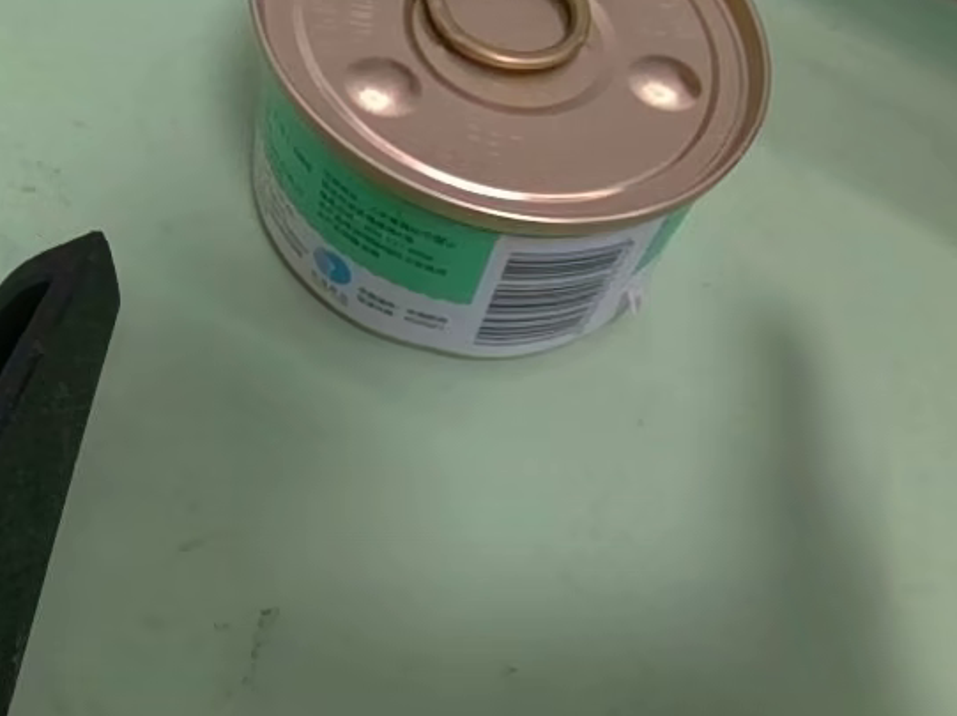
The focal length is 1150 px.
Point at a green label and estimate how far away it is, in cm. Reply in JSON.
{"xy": [420, 251], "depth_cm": 13.6}
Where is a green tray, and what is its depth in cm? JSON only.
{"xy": [570, 635], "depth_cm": 13.8}
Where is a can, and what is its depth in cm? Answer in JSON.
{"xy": [506, 25], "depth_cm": 14.4}
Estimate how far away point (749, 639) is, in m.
0.142
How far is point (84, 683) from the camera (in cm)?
12.5
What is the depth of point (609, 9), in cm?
14.9
